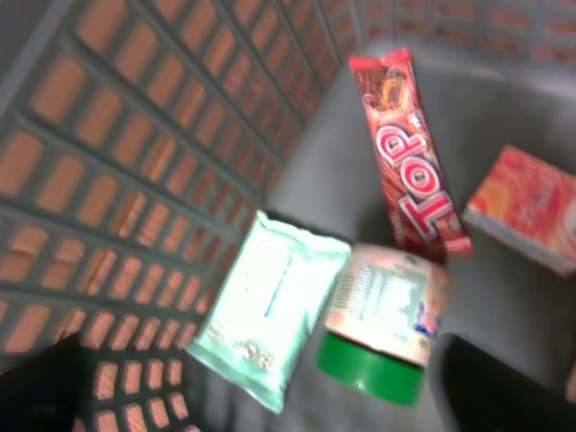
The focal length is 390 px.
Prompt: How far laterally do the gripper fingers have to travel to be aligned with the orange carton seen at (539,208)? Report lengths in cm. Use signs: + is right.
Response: +17.7

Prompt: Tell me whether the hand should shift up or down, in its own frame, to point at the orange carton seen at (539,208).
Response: down

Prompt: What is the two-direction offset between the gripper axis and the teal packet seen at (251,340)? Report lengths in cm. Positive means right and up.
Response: [-0.7, -14.1]

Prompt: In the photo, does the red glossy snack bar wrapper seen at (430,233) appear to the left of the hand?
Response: No

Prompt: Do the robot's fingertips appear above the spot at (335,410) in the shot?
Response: Yes

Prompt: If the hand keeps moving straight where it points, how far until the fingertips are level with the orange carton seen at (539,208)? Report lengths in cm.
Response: 15.2

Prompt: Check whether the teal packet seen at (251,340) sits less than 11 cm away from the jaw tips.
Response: No

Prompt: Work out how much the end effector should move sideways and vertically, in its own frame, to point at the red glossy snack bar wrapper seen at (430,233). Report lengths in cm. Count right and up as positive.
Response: [+12.1, -6.1]

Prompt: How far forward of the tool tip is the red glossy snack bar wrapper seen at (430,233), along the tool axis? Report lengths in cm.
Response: 17.3

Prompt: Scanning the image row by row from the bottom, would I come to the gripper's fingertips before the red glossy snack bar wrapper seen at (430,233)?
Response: Yes

